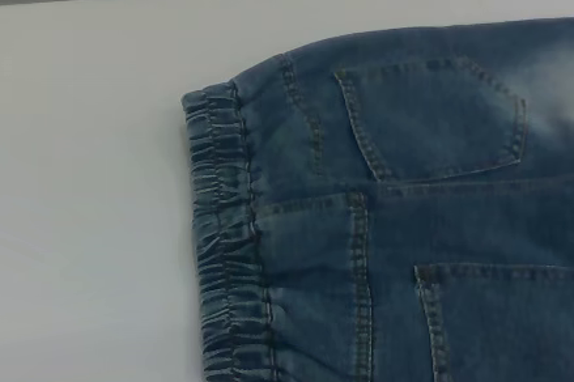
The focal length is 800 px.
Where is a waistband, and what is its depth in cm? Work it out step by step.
Position in the image: (228, 246)
Endpoints: (195, 245), (258, 238)
Apparent size = sqrt((258 - 195)^2 + (245 - 238)^2) = 63 px
Actual size ≈ 4.2 cm
Distance = focal length * actual size / apparent size = 800 * 4.2 / 63 = 53.3 cm
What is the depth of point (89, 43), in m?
0.66
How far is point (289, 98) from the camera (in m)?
0.60
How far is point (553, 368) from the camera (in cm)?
48.0
